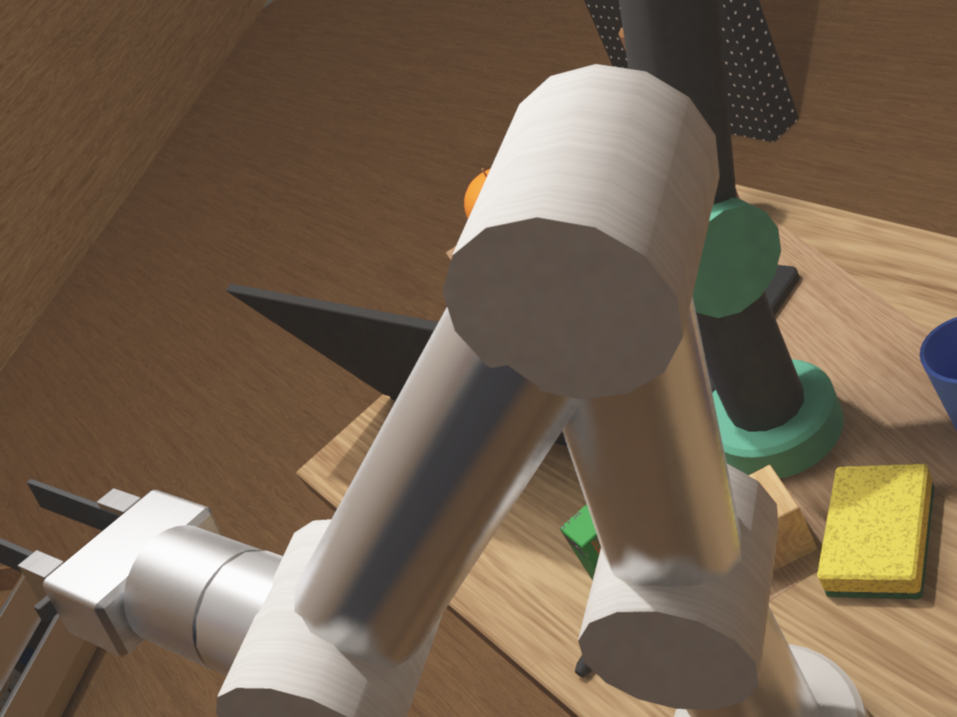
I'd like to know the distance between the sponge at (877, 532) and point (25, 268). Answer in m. 3.69 m
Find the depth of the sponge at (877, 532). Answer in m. 0.78 m
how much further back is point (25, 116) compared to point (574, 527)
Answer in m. 3.25 m
